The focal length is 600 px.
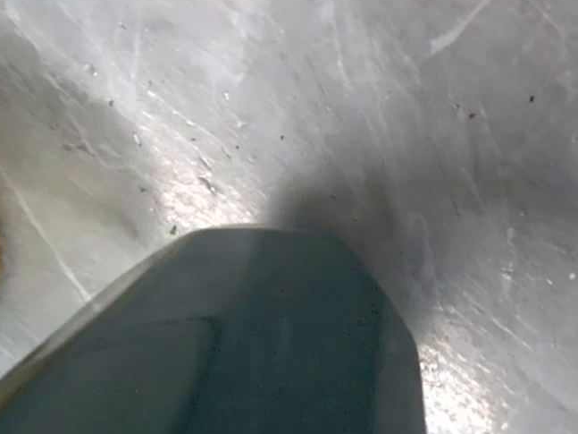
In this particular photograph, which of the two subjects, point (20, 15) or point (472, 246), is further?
point (20, 15)

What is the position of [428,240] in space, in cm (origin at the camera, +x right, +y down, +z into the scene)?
(4.1, 0.6, 16.8)

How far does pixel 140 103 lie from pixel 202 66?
0.069 ft

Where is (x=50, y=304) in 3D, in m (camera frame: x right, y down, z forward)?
(-0.071, 0.026, 0.206)

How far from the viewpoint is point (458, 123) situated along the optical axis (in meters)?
0.160

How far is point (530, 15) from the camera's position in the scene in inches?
5.90

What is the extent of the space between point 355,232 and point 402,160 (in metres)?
0.024

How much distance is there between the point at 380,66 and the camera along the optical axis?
16.3cm

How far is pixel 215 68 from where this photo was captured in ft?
0.579

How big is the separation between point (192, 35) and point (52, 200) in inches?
2.53

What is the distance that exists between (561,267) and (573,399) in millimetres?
39

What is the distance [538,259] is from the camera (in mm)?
160

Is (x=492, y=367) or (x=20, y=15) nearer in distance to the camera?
(x=492, y=367)

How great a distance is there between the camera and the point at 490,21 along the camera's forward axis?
0.502 ft

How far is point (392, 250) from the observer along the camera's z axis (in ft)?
0.562

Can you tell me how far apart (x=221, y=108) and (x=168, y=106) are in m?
0.015

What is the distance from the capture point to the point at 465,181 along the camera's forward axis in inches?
6.37

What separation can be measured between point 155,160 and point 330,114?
53mm

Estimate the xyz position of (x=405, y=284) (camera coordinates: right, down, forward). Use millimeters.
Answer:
(35, 18, 172)

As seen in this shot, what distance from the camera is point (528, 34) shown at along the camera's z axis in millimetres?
151
